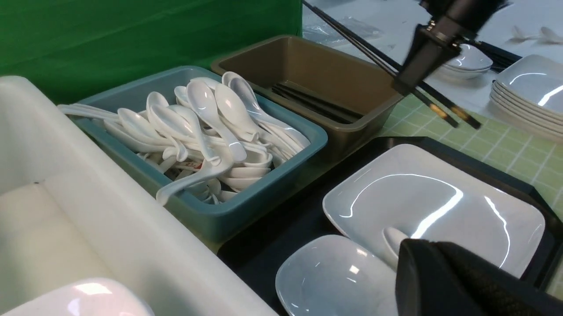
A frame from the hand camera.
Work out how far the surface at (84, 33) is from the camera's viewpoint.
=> about 566 millimetres
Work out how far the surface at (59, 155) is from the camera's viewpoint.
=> about 438 millimetres
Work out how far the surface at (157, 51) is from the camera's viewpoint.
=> about 661 millimetres
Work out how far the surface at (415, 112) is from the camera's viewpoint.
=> about 796 millimetres
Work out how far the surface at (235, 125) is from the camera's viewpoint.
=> about 543 millimetres
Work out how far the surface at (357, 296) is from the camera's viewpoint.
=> about 447 millimetres
